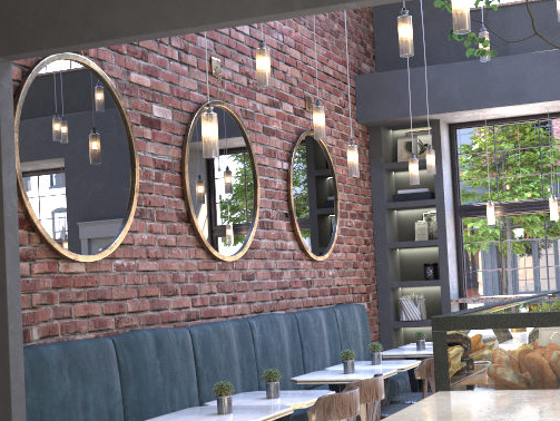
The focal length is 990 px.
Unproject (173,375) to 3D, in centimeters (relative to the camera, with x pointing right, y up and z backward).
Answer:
(-65, -102, -612)

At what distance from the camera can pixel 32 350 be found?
5012mm

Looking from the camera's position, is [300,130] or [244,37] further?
[300,130]

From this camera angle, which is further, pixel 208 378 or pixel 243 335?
pixel 243 335

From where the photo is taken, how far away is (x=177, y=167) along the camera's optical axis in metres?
6.78

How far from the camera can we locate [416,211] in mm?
10762

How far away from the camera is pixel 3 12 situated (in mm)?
4707

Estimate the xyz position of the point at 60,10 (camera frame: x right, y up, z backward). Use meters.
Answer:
(-0.99, 0.90, -4.58)

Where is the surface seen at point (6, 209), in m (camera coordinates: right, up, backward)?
(-1.26, 0.00, -4.67)

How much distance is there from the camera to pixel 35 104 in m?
5.39

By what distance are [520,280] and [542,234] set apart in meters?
0.54

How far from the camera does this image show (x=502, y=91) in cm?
969

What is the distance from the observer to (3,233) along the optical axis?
4.65m

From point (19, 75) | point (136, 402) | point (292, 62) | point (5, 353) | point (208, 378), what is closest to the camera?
point (5, 353)

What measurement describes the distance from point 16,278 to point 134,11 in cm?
136

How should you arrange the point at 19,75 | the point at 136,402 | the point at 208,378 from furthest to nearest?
the point at 208,378 → the point at 136,402 → the point at 19,75

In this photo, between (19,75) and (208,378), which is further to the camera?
(208,378)

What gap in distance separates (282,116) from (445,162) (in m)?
2.60

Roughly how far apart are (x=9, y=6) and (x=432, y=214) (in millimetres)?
6732

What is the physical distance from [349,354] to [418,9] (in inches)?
214

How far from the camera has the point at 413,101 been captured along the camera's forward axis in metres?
10.1

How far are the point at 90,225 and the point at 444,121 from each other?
18.4 ft

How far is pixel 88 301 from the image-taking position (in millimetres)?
5726
